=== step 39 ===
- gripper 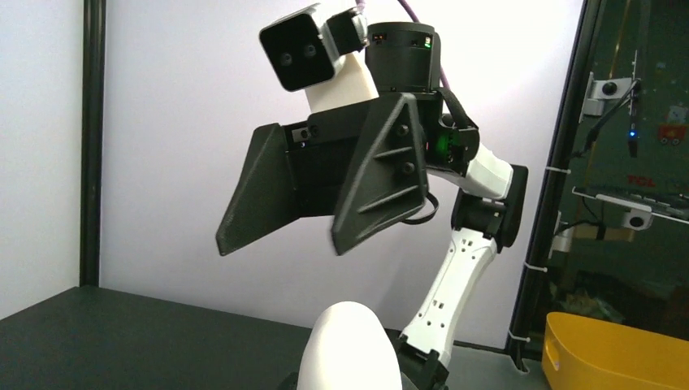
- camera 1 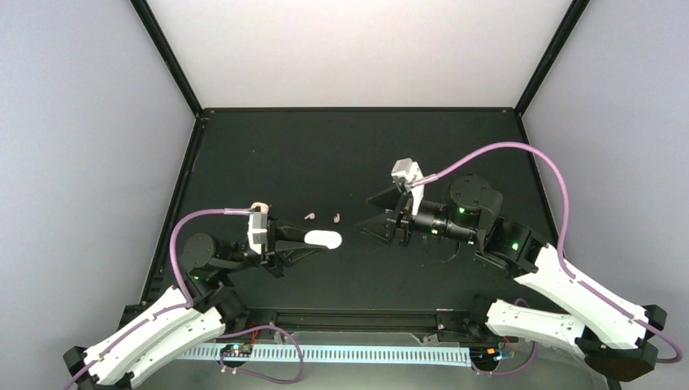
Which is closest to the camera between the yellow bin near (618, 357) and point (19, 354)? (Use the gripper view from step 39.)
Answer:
point (19, 354)
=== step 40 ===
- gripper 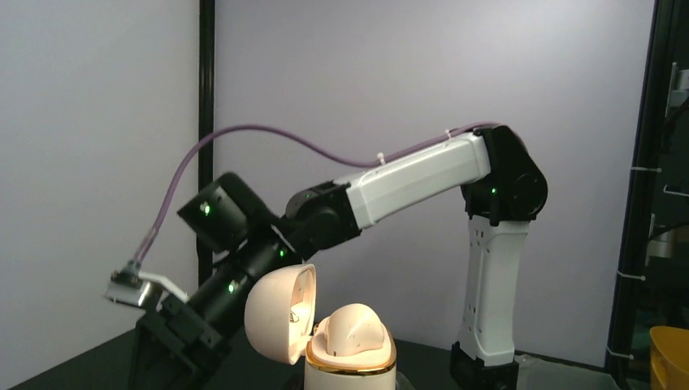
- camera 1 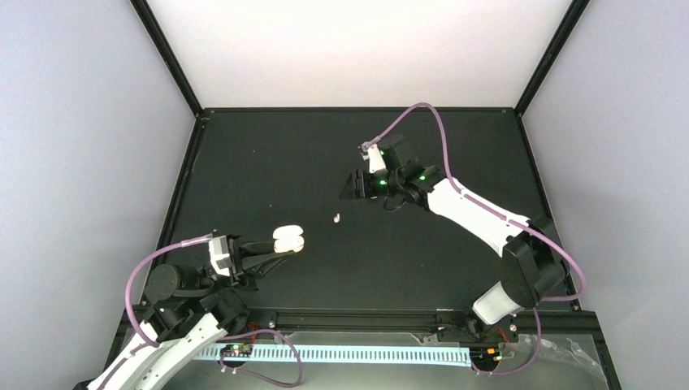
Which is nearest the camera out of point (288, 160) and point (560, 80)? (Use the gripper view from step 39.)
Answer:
point (288, 160)
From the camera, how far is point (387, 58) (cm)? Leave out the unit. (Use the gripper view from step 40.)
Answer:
81
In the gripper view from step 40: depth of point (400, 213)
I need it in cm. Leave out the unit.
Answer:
83
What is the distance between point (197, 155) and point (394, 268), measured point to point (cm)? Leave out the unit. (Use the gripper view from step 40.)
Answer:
61
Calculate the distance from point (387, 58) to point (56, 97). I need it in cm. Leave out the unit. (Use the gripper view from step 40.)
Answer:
66
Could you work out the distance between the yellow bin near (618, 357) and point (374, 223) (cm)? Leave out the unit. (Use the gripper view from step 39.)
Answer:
81
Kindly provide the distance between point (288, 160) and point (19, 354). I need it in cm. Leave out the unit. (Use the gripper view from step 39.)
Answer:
67
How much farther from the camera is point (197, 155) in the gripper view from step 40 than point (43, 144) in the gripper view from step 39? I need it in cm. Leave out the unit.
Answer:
28
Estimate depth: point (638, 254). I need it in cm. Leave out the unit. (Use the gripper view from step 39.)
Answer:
262
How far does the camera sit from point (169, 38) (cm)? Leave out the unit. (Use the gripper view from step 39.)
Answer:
75
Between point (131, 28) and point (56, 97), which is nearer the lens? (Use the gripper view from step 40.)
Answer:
point (56, 97)
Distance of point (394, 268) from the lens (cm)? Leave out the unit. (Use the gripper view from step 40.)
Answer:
85
